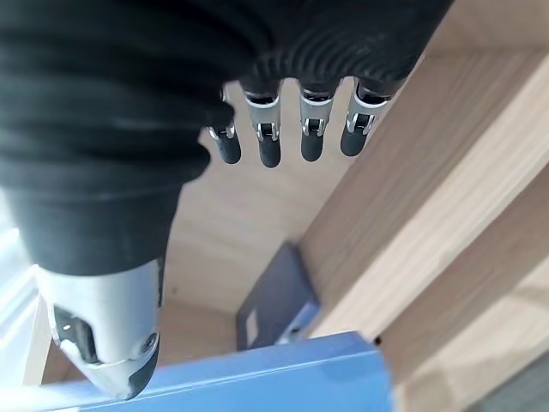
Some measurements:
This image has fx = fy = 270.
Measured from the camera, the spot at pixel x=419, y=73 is 20 in away.
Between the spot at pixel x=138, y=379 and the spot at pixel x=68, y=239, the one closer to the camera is the spot at pixel x=68, y=239.
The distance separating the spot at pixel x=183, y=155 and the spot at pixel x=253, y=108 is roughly 4 in.
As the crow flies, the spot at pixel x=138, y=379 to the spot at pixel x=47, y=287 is 2 in.
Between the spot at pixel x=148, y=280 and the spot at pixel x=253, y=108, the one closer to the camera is the spot at pixel x=148, y=280.
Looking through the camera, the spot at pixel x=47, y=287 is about 3 in away.
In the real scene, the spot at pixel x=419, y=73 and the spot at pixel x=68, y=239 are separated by 24 in, point to point.
